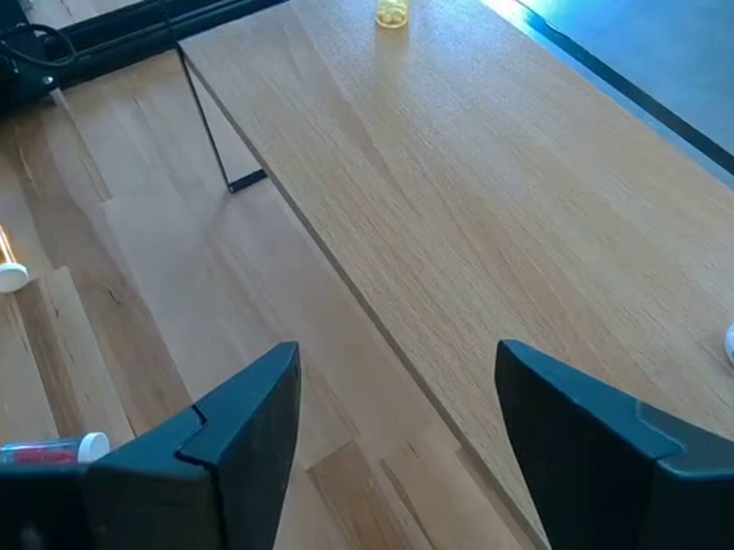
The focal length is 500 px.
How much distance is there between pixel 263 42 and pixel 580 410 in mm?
315

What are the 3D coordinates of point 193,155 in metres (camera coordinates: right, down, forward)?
(-0.165, -0.114, 0.466)

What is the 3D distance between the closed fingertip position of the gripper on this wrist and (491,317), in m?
0.122

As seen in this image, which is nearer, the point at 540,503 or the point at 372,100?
the point at 540,503

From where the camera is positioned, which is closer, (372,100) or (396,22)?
(372,100)

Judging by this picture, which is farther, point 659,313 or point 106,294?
point 106,294

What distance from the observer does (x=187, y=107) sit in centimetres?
49.8

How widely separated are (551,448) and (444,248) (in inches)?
6.42

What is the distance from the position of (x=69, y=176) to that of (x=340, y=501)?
37.6 cm

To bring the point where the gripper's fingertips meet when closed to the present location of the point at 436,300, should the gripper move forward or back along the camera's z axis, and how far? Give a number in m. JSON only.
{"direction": "forward", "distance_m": 0.117}

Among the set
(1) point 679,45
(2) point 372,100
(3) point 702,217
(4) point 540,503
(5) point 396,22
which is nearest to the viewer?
(4) point 540,503

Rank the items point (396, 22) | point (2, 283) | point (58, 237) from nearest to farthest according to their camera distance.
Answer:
point (396, 22), point (2, 283), point (58, 237)

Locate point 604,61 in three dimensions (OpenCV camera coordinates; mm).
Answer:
(879, -789, 1832)

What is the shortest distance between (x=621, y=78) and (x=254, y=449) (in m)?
2.089

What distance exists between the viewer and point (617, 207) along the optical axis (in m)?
0.254

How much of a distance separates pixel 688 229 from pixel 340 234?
17.3 centimetres

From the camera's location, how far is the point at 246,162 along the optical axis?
1.511ft

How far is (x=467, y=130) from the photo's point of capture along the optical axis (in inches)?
11.00

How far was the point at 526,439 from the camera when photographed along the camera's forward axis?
9.1 centimetres

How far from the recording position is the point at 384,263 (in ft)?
0.774

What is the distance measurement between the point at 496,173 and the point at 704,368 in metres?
0.131

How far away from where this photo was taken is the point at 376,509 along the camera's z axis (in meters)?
0.315

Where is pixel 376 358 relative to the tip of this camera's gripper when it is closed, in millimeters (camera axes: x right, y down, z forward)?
(-2, 43, 257)

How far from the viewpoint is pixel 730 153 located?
1608 mm

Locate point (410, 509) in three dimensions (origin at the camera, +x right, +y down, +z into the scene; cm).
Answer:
(2.8, 15.0, 31.5)

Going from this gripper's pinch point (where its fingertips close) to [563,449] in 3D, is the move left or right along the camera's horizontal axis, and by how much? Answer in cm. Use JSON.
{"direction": "right", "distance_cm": 2.2}

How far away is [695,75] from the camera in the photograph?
1801 mm
